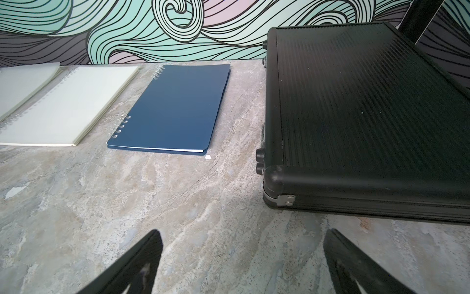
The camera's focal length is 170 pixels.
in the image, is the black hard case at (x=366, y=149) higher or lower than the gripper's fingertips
The black hard case at (x=366, y=149) is higher in the image.

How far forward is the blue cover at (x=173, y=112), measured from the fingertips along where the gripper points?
About 20.5cm.

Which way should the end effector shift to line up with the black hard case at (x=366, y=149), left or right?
The black hard case? right.

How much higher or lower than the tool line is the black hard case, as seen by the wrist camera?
The black hard case is 2.0cm up.

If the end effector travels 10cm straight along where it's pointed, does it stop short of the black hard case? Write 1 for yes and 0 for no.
0

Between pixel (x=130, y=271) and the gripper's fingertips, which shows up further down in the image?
In the image, pixel (x=130, y=271) appears further down.

